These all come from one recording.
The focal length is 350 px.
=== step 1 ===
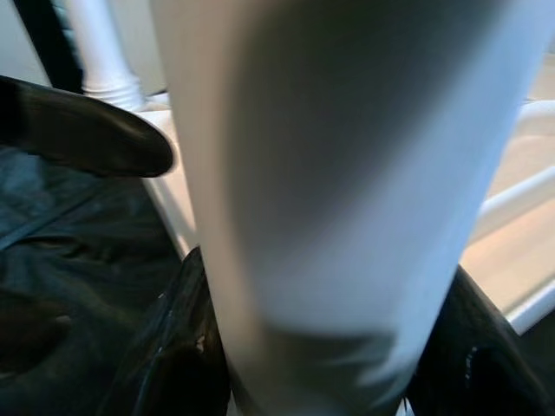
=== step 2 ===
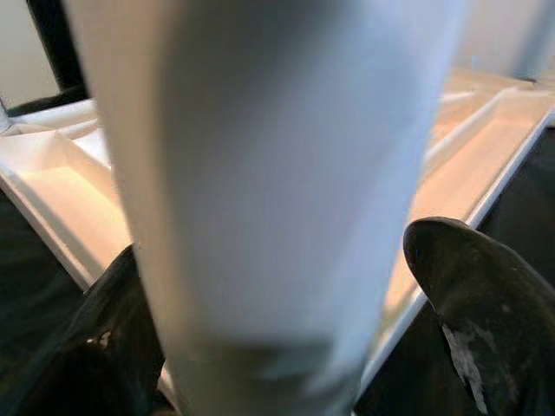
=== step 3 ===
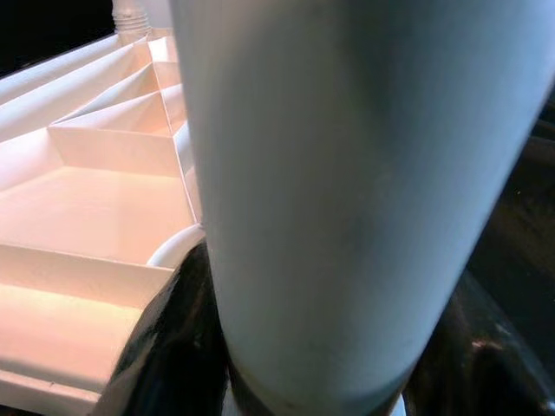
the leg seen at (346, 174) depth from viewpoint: 2 inches.
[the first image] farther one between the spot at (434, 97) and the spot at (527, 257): The spot at (527, 257).
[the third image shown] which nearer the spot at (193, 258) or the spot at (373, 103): The spot at (373, 103).
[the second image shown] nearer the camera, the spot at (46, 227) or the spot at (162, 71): The spot at (162, 71).
